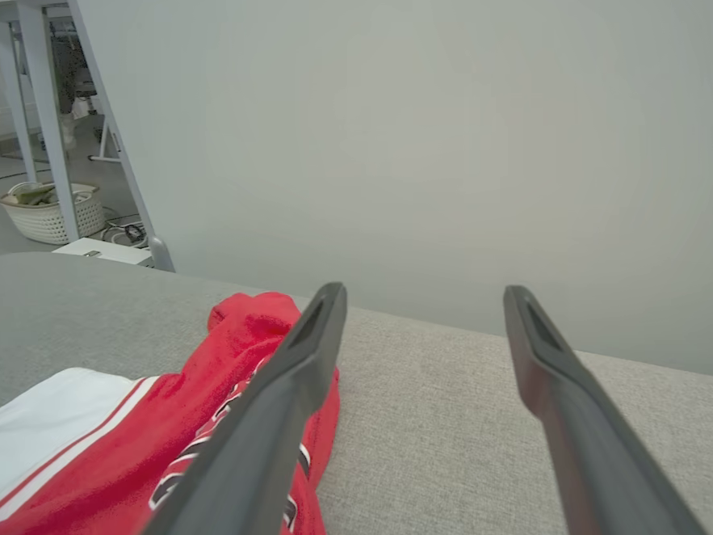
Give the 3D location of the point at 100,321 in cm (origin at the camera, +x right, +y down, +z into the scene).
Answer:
(-25.0, 5.3, 42.2)

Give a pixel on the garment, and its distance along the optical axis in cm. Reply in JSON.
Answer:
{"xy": [137, 456], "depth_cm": 25.5}

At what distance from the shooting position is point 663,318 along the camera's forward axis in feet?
1.442

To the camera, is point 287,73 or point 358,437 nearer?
point 358,437

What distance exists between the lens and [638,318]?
456 mm

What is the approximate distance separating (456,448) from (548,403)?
0.218 meters

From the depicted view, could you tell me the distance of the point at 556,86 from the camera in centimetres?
38.1

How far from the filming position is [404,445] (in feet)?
0.886

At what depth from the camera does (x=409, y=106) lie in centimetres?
47.0

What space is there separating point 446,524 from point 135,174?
2.696 ft

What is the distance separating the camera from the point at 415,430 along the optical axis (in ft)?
0.923

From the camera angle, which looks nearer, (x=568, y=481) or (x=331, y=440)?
(x=568, y=481)

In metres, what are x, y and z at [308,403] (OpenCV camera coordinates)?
(-0.010, 0.028, 0.084)

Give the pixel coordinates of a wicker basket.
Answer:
(52,210)

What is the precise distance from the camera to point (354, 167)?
554 millimetres

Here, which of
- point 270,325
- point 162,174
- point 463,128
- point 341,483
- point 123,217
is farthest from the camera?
point 123,217

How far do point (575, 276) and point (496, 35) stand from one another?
0.300m

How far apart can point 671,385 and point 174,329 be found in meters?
0.456

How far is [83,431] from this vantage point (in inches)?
11.51
